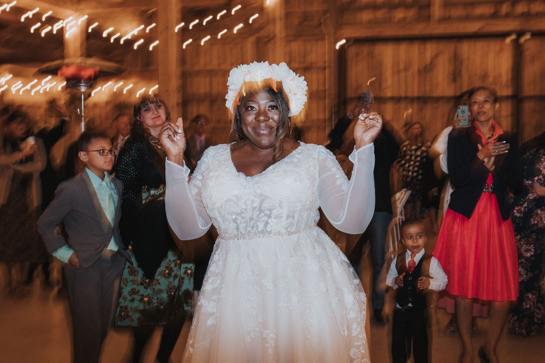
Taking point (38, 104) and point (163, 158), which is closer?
point (163, 158)

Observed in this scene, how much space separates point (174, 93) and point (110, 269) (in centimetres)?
297

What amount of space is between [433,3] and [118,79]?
6.60m

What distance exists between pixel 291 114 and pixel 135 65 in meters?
11.8

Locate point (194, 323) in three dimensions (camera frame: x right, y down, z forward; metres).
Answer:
(-0.28, 0.52, 2.31)

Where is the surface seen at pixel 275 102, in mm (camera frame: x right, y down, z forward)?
(12, -302, 2424)

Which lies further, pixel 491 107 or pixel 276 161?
pixel 491 107

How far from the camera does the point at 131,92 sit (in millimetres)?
13546

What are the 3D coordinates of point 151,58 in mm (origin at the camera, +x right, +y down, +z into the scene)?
(-2593, -2637, 13605)

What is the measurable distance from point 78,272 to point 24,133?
317 cm

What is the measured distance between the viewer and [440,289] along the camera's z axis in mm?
3534

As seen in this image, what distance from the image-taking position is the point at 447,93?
40.1ft

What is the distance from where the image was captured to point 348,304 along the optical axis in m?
2.29

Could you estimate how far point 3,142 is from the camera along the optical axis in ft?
18.9

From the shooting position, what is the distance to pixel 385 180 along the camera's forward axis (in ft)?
15.9

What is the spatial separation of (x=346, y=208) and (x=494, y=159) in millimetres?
1776

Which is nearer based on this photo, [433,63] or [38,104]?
[433,63]

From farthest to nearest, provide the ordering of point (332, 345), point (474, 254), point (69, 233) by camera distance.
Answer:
point (474, 254)
point (69, 233)
point (332, 345)

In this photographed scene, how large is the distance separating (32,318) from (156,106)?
2477 millimetres

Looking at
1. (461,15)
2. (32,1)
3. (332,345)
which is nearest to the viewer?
(332,345)

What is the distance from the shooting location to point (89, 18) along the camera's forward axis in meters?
11.0

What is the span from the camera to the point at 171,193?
2.39 metres

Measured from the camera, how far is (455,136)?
3.77m
